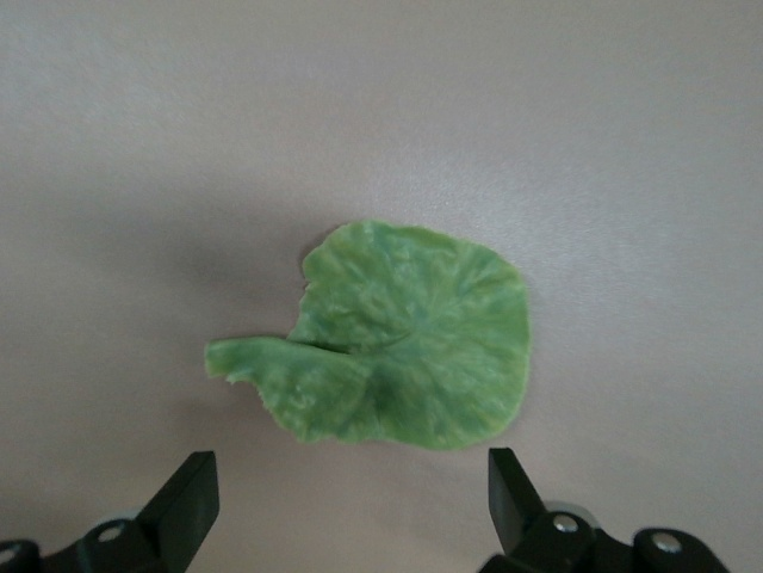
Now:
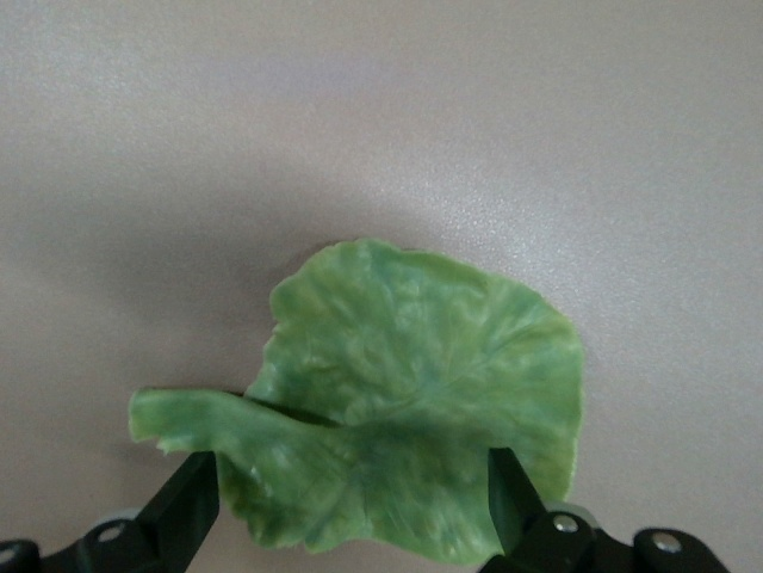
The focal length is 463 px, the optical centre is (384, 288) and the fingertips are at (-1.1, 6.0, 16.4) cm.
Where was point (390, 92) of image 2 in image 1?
[380, 113]
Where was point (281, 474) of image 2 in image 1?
[318, 390]
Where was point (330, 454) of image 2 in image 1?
[351, 375]
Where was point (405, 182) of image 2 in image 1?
[395, 176]
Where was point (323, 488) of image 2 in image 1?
[348, 396]
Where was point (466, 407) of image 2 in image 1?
[447, 337]
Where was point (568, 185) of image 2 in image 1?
[512, 172]
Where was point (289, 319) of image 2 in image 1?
[317, 279]
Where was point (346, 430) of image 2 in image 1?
[362, 357]
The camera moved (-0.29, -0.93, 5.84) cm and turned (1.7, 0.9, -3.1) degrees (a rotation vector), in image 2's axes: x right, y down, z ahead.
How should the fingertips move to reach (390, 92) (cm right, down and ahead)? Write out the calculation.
In image 1: (380, 113)
Lens distortion: small
Without the rotation = (380, 113) rotated by (-1.7, -0.9, 3.1) degrees = (382, 128)
Shift in y = 128 - 92 = 36 px
Pixels from centre = 128 - 288 = -160 px
Depth = (focal length × move down - pixels from centre × move ahead) / shift = (463 × (-0.93) - (-160) × 5.84) / 36 = (-430.59 - (-934.4)) / 36 = 503.81 / 36 = 14.0 cm
Right of the camera = (x - centre x) × depth / focal length = (390 - 384) × 14.0 / 463 = 0.2 cm
Down from the camera = (y - centre y) × depth / focal length = (92 - 288) × 14.0 / 463 = -5.9 cm
Offset = (right, down, depth) - fingertips = (0.2, -5.9, 14.0) - (-1.1, 6.0, 16.4) = (1.3, -11.9, -2.4) cm
Between the fingers? no
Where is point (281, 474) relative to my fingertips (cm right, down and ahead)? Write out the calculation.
In image 1: (318, 390)
Lens distortion: small
Without the rotation = (318, 390) rotated by (-1.7, -0.9, 3.1) degrees = (304, 401)
Shift in y = 401 - 474 = -73 px
Pixels from centre = 401 - 288 = 113 px
Depth = (focal length × move down - pixels from centre × move ahead) / shift = (463 × (-0.93) - 113 × 5.84) / (-73) = (-430.59 - 659.92) / (-73) = -1090.51 / (-73) = 14.9 cm
Right of the camera = (x - centre x) × depth / focal length = (281 - 384) × 14.9 / 463 = -3.3 cm
Down from the camera = (y - centre y) × depth / focal length = (474 - 288) × 14.9 / 463 = 6.0 cm
Offset = (right, down, depth) - fingertips = (-3.3, 6.0, 14.9) - (-1.1, 6.0, 16.4) = (-2.2, 0.0, -1.5) cm
Between the fingers? maybe
